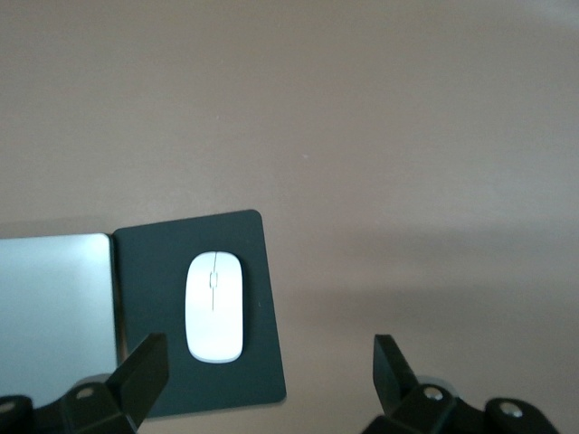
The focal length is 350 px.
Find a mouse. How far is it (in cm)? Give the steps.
Pixel: (213, 287)
Opposite edges: (213, 251), (213, 363)
Size in pixels = 363 − 251 = 112 px
Physical size ≈ 11.4 cm
Depth = focal length × physical size / size in pixels = 350 × 11.4 / 112 = 35.6 cm
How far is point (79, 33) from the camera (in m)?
0.378
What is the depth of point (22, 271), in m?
0.366
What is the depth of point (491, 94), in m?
0.370
